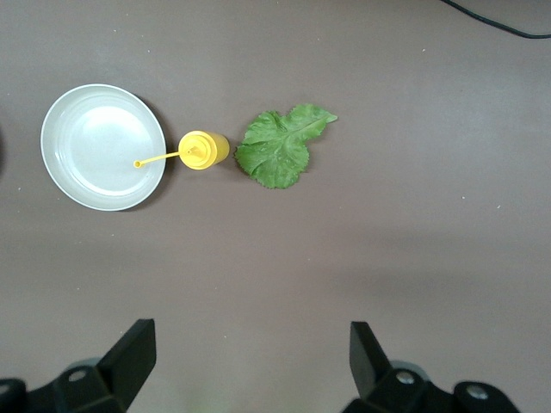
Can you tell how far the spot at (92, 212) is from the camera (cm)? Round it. Approximately 57 cm.
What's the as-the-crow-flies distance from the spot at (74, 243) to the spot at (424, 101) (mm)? Approximately 640 mm.
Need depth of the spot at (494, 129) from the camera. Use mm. Approximately 542 mm.
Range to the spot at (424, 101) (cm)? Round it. Approximately 53 cm.
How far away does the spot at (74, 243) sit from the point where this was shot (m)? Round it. Approximately 0.58 m.
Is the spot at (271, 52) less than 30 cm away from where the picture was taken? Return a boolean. False
